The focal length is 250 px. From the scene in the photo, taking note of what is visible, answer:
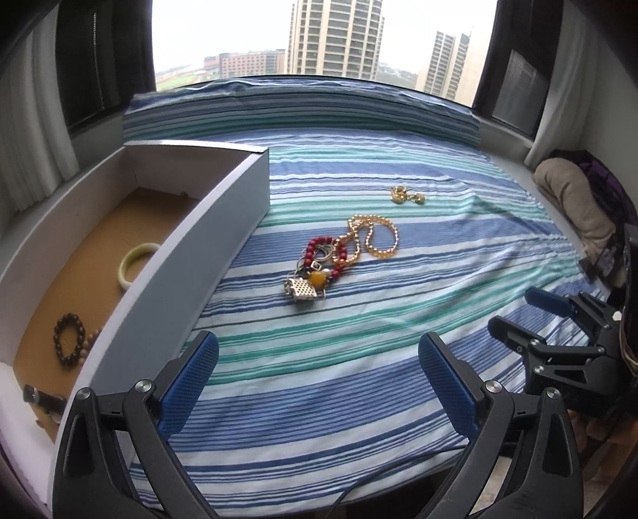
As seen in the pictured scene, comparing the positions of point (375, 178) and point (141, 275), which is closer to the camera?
point (141, 275)

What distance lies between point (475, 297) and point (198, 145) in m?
0.451

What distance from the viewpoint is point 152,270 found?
0.526ft

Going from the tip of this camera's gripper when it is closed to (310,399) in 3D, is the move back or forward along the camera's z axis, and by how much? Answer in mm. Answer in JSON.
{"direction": "forward", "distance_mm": 74}

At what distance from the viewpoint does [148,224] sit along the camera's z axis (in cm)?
32.7

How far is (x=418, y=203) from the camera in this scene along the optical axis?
0.423 m

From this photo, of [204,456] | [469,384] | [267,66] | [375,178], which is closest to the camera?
[469,384]

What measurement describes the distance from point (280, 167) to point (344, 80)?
0.453m

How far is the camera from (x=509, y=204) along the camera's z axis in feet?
1.617

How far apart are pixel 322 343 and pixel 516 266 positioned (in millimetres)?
385

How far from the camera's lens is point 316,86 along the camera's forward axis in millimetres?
559

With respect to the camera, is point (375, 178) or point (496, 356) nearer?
point (496, 356)

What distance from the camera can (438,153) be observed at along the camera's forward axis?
60.8cm

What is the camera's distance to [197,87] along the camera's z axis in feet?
1.674

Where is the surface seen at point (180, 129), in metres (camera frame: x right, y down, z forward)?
(-0.372, -0.368, 0.525)

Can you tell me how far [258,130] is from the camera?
580 mm

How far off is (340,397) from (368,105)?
0.732 meters

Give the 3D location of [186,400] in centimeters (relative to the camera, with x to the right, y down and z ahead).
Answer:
(-5.1, 5.3, 7.6)

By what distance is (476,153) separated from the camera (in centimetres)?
70.2

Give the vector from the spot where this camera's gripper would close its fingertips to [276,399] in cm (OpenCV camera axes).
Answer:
(-3.7, 9.1, 7.2)

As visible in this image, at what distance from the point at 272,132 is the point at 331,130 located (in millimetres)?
164

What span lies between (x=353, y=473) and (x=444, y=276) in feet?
0.901

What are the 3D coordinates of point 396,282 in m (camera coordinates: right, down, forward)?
(0.102, 0.024, 0.302)

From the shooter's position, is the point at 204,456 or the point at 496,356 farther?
the point at 496,356

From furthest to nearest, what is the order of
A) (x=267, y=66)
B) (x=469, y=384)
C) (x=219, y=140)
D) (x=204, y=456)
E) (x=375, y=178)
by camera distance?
(x=267, y=66) > (x=219, y=140) > (x=375, y=178) > (x=204, y=456) > (x=469, y=384)

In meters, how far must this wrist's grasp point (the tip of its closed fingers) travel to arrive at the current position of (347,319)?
0.140

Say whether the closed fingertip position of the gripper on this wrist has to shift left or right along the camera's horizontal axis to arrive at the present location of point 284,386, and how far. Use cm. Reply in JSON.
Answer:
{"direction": "left", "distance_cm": 3.1}
